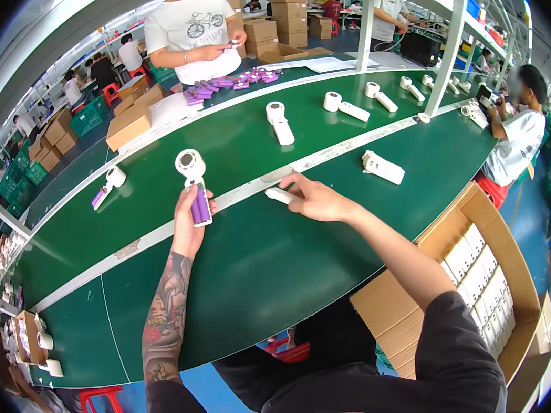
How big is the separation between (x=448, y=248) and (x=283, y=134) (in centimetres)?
66.0

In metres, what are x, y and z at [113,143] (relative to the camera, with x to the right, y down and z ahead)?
(-0.660, -0.260, 0.648)

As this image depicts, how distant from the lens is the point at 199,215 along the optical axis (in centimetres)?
42.0

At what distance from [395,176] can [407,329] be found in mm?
381

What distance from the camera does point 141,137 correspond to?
0.687 meters

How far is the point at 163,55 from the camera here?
0.623m

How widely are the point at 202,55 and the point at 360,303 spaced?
0.993 metres

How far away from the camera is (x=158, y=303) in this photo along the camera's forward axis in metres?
0.310

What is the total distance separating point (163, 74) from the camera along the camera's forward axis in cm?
283.3

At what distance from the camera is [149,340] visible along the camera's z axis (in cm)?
26.2

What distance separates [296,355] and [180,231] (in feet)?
1.622

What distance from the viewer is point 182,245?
1.227 feet

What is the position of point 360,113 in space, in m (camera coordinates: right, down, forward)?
(0.289, -0.322, 0.635)

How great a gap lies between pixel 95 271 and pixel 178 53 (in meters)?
0.846

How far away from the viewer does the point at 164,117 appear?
72.7cm

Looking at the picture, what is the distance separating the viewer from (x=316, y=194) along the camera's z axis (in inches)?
14.10

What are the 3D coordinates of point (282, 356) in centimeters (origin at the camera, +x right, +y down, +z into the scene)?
(2.1, 46.3, 53.4)

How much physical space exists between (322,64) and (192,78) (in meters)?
0.651
